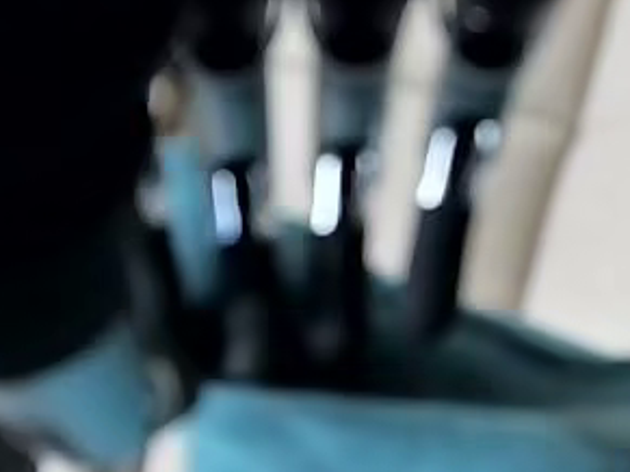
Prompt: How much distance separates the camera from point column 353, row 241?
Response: I'd say 11.2 cm.

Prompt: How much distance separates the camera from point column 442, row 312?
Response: I'd say 11.3 cm.

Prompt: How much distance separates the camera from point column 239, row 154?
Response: I'd say 10.7 cm.

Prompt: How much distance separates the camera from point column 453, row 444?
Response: I'd say 8.2 cm.

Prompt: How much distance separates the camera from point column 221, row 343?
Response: I'd say 11.0 cm.

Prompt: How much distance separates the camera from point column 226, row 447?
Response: I'd say 8.5 cm.

